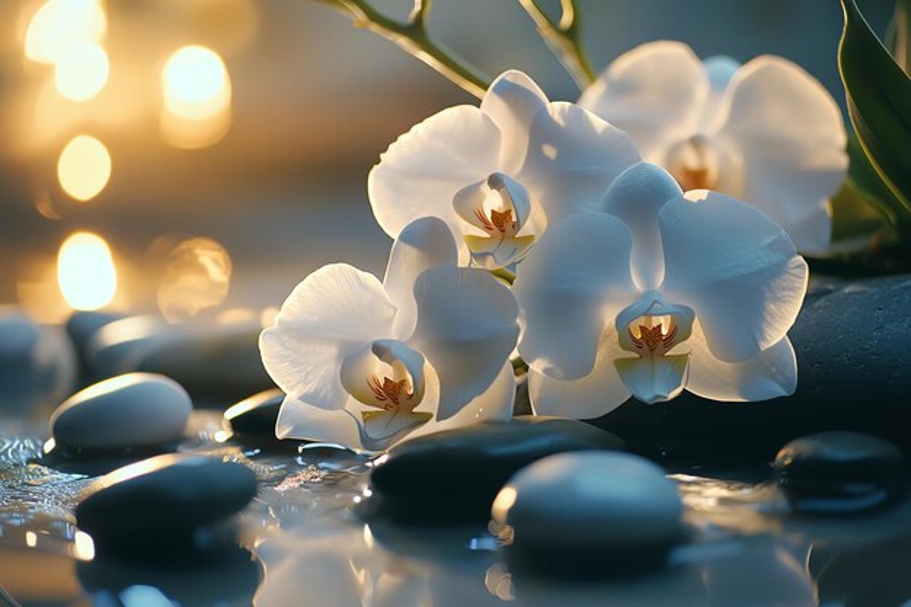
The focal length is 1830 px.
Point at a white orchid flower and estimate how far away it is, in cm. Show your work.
Location: (659, 300)
Edge pixels: (523, 323), (805, 277)
Size in pixels = sqrt((805 - 523)^2 + (323 - 277)^2) = 286 px
Real size: about 8.8 cm
Distance from the camera = focal length * real size / size in pixels = 1830 * 8.8 / 286 = 56.3 cm
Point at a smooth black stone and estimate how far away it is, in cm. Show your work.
Location: (472, 466)
Edge pixels: (373, 501), (611, 434)
Size in pixels = sqrt((611 - 373)^2 + (501 - 434)^2) = 247 px
Real size: about 7.5 cm
Distance from the camera = focal length * real size / size in pixels = 1830 * 7.5 / 247 = 55.6 cm
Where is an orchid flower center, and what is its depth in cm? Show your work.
Location: (654, 347)
Edge pixels: (652, 402), (655, 291)
Size in pixels = sqrt((655 - 652)^2 + (402 - 291)^2) = 111 px
Real size: about 3.3 cm
Distance from the camera = focal length * real size / size in pixels = 1830 * 3.3 / 111 = 54.4 cm
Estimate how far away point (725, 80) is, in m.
0.714
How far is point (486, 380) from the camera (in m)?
0.560
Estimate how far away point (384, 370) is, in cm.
56.4
